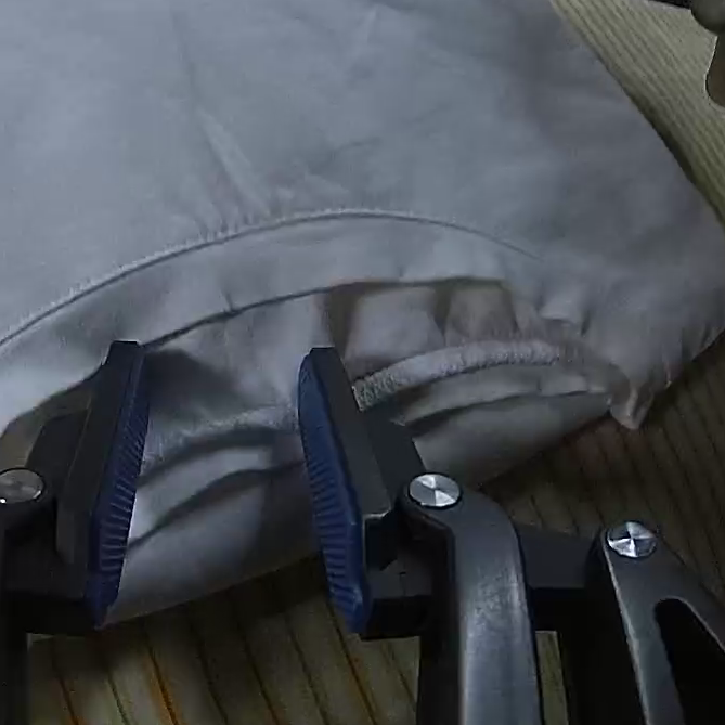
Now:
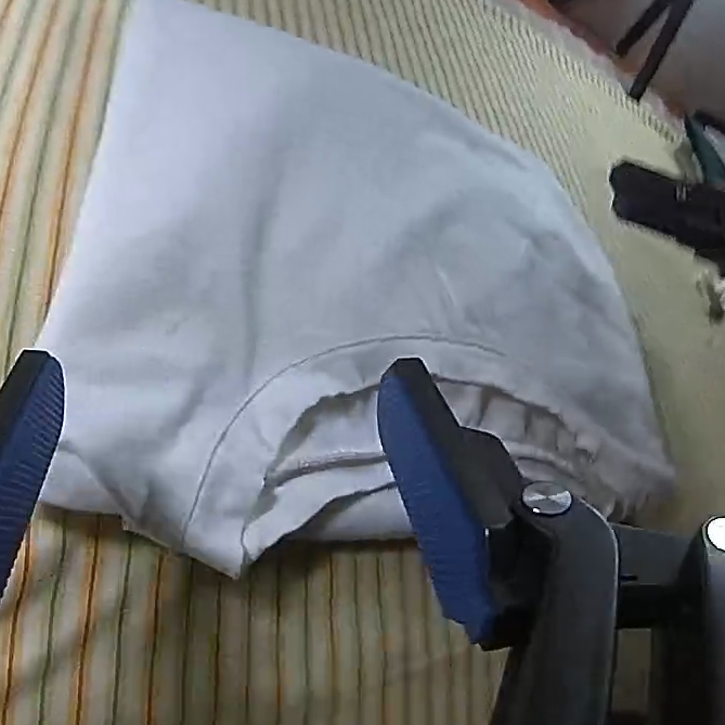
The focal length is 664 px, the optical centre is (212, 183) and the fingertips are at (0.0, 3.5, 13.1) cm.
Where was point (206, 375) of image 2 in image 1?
out of view
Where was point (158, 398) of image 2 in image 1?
out of view
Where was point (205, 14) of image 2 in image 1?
out of view
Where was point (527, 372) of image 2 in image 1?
[416, 227]
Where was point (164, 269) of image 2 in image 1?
out of view
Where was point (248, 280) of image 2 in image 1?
out of view
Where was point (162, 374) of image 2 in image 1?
out of view
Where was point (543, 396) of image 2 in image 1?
[459, 256]
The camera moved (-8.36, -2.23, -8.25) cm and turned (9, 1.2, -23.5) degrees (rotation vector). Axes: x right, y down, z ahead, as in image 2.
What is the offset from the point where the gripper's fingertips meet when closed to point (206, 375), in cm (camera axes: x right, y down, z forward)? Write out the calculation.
Match in image 1: out of view, so can't triangulate
Estimated depth ≈ 17.9 cm
Right of the camera = (x − centre x) × depth / focal length = (206 − 212) × 17.9 / 664 = -0.2 cm
Down from the camera = (y − centre y) × depth / focal length = (375 − 183) × 17.9 / 664 = 5.2 cm
From the fingertips = (right, down, depth) − fingertips = (-0.2, 5.2, 17.9) − (0.0, 3.5, 13.1) = (-0.2, 1.7, 4.8) cm
Between the fingers? no
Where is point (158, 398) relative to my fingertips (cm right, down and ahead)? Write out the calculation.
Match in image 1: out of view, so can't triangulate
Estimated depth ≈ 17.0 cm
Right of the camera ≈ -1.4 cm
Down from the camera ≈ 5.7 cm
From the fingertips = (right, down, depth) − fingertips = (-1.4, 5.7, 17.0) − (0.0, 3.5, 13.1) = (-1.4, 2.2, 3.9) cm
Between the fingers? no
